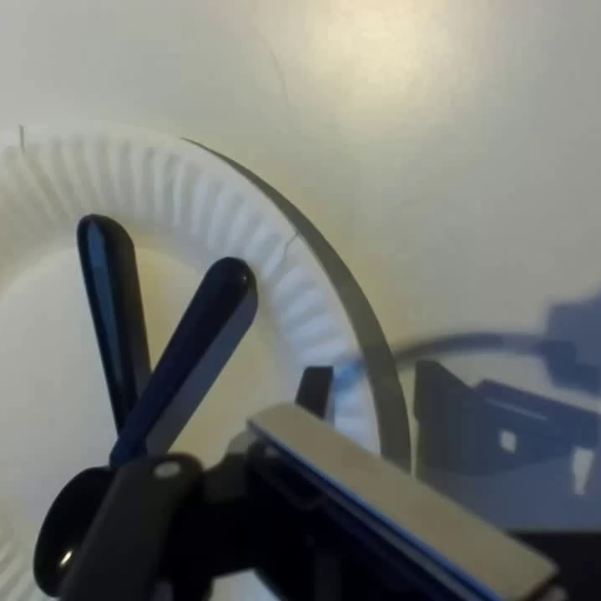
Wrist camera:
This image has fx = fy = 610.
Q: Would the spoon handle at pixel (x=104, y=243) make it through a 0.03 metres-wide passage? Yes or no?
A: yes
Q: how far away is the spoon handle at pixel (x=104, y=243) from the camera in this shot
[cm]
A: It's 22.1 centimetres away.
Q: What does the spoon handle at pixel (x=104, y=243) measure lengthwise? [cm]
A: close to 7.1 centimetres
